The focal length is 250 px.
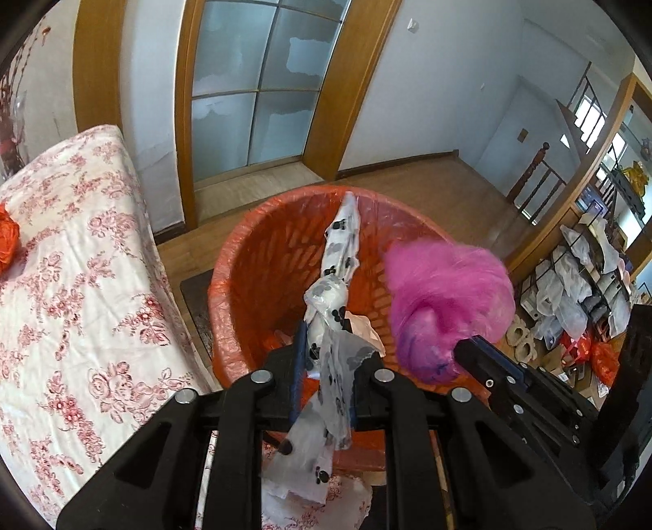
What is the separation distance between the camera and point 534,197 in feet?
9.17

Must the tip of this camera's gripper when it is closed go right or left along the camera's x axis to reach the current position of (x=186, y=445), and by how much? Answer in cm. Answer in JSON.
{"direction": "left", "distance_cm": 3.6}

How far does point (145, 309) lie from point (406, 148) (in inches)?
96.10

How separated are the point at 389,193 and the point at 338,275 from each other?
6.092 feet

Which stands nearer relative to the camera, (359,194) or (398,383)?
(398,383)

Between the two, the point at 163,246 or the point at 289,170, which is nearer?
the point at 163,246

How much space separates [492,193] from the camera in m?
2.90

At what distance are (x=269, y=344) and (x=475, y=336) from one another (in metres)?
0.27

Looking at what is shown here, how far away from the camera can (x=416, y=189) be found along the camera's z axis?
2046mm

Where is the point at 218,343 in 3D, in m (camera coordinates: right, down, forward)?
(-0.068, 0.050, 0.146)

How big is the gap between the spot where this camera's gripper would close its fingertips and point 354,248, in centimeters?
4.9

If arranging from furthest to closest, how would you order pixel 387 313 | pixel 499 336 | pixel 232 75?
1. pixel 232 75
2. pixel 387 313
3. pixel 499 336

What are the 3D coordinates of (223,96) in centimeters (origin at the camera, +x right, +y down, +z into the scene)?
(-51.1, -85.0, 98.3)

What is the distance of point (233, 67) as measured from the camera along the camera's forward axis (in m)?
0.88

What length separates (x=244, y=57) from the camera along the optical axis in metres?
0.87

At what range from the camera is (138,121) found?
0.57m

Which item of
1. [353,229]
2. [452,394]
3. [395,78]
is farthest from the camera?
[395,78]

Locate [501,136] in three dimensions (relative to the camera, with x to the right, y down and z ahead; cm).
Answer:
(336.9, -245.3, 344.1)

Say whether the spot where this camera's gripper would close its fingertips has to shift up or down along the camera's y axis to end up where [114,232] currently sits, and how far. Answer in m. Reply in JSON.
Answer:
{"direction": "up", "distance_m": 0.063}

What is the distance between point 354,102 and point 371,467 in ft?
5.07

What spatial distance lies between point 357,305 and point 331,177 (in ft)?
4.66

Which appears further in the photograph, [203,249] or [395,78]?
[395,78]

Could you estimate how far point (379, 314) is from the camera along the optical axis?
0.40 meters

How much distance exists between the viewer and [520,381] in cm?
10.1

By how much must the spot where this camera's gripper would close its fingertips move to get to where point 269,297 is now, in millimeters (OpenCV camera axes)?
(-72, 7, 191)

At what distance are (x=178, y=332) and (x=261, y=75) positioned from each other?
1.38m

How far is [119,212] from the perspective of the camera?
0.559ft
